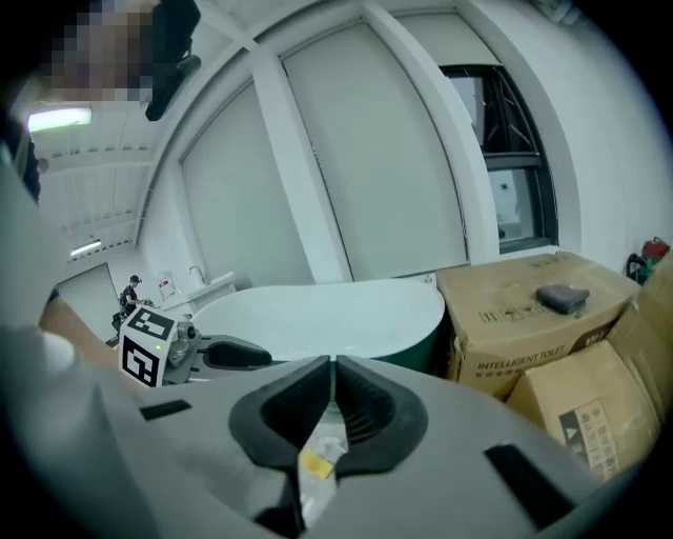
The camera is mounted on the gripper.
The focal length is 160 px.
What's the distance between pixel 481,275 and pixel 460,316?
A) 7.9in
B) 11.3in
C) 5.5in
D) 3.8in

B

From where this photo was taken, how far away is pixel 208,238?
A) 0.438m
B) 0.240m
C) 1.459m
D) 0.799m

C

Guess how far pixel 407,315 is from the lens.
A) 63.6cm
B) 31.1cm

A

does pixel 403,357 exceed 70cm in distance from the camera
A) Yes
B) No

B

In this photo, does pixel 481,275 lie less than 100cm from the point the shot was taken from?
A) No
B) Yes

B

